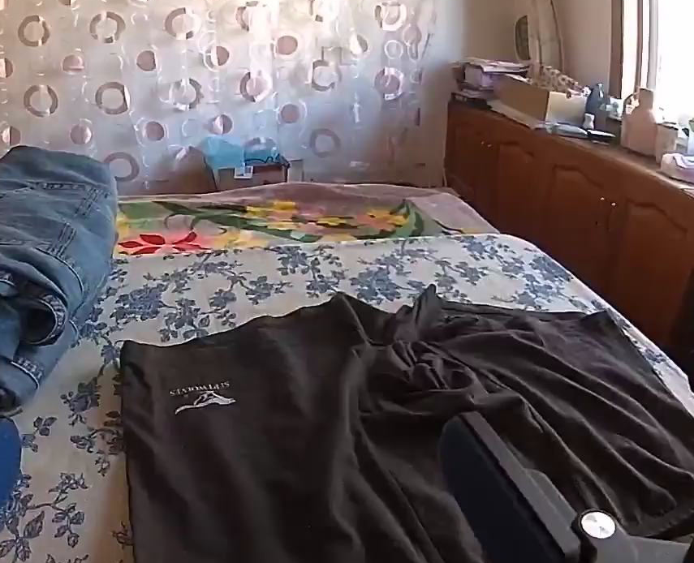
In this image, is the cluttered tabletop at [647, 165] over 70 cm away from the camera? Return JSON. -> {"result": true}
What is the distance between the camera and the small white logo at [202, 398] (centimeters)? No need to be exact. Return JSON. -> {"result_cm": 32}
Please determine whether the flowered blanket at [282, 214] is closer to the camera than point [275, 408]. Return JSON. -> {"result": false}
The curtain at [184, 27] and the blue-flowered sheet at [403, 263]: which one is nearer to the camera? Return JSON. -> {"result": "blue-flowered sheet"}
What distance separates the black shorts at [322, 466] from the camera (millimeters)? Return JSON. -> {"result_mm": 273}
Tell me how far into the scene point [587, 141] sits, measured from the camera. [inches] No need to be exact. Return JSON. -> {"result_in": 67}
